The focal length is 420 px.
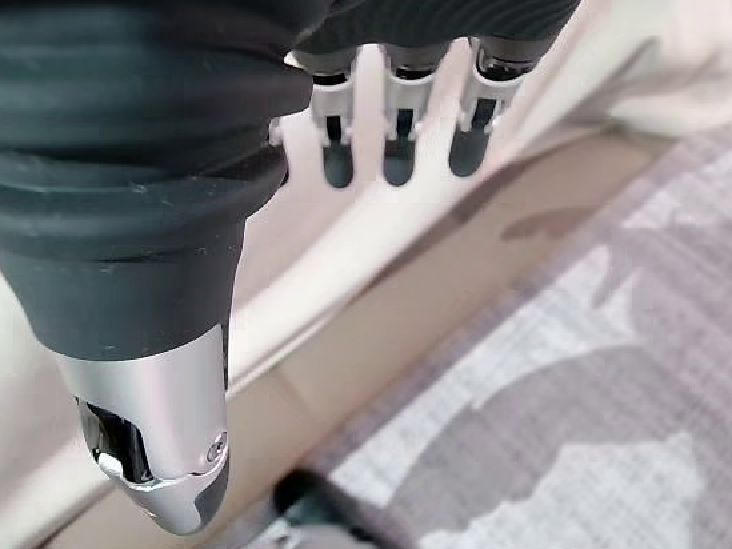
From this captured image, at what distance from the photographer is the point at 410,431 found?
541mm

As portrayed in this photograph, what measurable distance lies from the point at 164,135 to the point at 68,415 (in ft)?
0.816

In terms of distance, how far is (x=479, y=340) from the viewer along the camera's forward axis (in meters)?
0.587

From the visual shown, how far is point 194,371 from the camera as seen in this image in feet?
0.206

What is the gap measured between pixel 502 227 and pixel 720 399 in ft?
1.324

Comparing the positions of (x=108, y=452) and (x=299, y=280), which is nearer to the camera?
(x=108, y=452)

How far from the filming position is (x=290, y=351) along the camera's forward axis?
0.315 m

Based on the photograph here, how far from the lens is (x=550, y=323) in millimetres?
594

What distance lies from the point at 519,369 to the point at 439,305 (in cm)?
26.0

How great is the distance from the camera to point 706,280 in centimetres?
60.9

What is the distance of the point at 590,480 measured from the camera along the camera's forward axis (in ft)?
1.691

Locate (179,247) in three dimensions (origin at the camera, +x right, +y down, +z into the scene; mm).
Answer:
(-24, -4, 52)

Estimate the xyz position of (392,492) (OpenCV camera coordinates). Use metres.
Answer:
(0.032, 0.267, 0.511)

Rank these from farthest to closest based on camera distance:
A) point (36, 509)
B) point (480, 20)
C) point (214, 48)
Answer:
point (36, 509) → point (480, 20) → point (214, 48)

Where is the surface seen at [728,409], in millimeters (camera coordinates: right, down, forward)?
(445, 167, 545)

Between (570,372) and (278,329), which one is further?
(570,372)

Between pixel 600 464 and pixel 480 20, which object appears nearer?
pixel 480 20

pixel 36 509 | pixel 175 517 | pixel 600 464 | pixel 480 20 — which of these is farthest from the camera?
pixel 600 464

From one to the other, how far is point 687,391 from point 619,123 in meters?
0.354

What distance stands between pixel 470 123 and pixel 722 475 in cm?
59.7

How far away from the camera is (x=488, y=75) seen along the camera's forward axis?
135 mm

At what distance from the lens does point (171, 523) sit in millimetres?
74

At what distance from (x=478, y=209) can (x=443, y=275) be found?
0.067 metres
